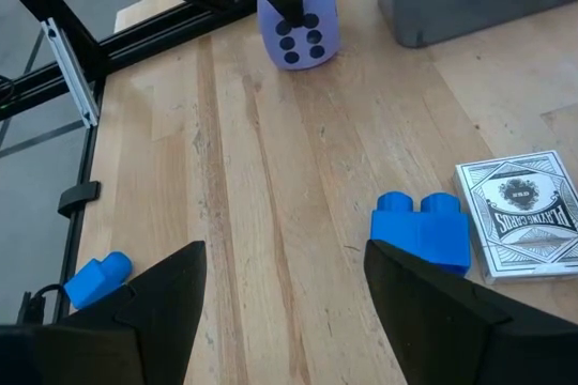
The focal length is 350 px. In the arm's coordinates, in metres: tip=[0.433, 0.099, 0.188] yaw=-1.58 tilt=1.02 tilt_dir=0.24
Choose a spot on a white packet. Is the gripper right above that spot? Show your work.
White packet: pixel (521, 212)
Where the gripper would land: (361, 355)
Gap right in the picture ≈ 0.125 m
Gap up in the picture ≈ 0.079 m
Picture right, in the arm's axes = (cos(yaw), sin(yaw)) = (cos(-1.58), sin(-1.58)) = (-0.009, -1.000)
Picture up, in the arm's axes = (-sin(yaw), cos(yaw)) = (1.000, -0.009)
Move = gap right * picture right + gap up * picture up = 0.125 * (-0.009, -1.000) + 0.079 * (1.000, -0.009) = (0.078, -0.126) m
New position = tip + move = (0.433, 0.099) + (0.078, -0.126) = (0.511, -0.027) m
Length of the move = sqrt(0.078^2 + (-0.126)^2) = 0.148 m
Lined up (within 0.02 m)? 0.148 >= 0.02, so no
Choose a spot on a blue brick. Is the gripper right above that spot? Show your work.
Blue brick: pixel (422, 227)
Where the gripper would land: (361, 355)
Gap right in the picture ≈ 0.059 m
Gap up in the picture ≈ 0.075 m
Picture right, in the arm's axes = (cos(yaw), sin(yaw)) = (cos(-1.58), sin(-1.58)) = (-0.009, -1.000)
Picture up, in the arm's axes = (-sin(yaw), cos(yaw)) = (1.000, -0.009)
Move = gap right * picture right + gap up * picture up = 0.059 * (-0.009, -1.000) + 0.075 * (1.000, -0.009) = (0.074, -0.060) m
New position = tip + move = (0.433, 0.099) + (0.074, -0.060) = (0.507, 0.039) m
Length of the move = sqrt(0.074^2 + (-0.060)^2) = 0.095 m
Lined up (within 0.02 m)? 0.095 >= 0.02, so no
